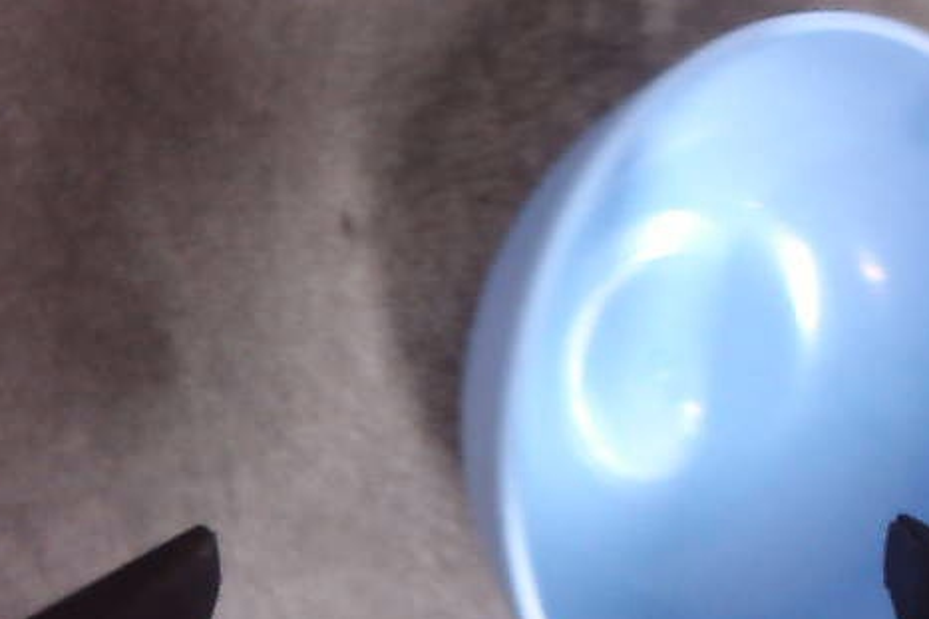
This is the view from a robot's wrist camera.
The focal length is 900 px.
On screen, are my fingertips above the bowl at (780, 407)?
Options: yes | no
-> no
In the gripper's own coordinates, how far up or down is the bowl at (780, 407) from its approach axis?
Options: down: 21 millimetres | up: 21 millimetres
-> down: 21 millimetres
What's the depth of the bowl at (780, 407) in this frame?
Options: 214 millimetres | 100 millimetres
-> 214 millimetres
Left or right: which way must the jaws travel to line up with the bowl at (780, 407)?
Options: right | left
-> right
